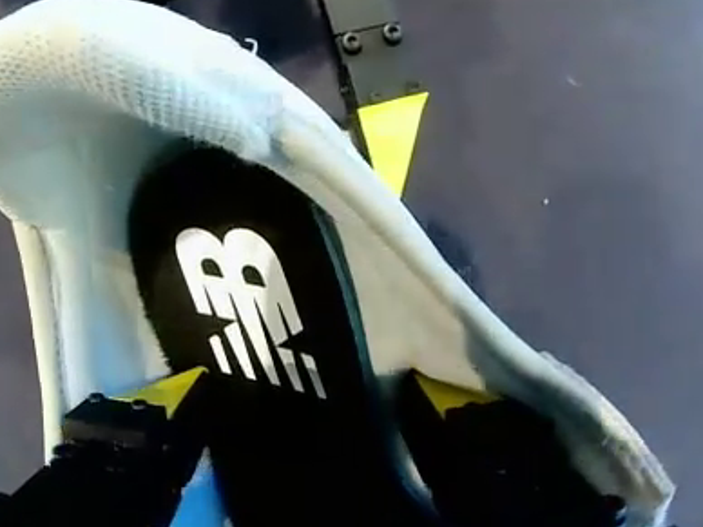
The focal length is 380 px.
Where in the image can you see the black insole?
(247, 312)

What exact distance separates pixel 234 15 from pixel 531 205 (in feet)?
0.506

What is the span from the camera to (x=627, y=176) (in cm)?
13.5

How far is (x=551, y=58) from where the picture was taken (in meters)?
0.136

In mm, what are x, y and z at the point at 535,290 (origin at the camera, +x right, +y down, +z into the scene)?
(72, 12, 137)

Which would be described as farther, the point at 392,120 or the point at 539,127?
the point at 539,127

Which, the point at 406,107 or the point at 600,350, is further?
the point at 600,350

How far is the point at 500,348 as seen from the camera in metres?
0.079

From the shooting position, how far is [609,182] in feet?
0.443

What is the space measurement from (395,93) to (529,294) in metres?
0.092

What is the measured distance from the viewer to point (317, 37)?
5.56 inches

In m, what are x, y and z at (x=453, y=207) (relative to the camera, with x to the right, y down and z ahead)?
(0.039, -0.020, 0.139)

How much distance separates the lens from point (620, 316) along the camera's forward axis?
0.135 m

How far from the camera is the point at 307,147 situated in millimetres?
67

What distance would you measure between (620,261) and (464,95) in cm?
9.7

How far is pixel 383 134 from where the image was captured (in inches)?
3.89

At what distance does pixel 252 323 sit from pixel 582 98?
0.161m
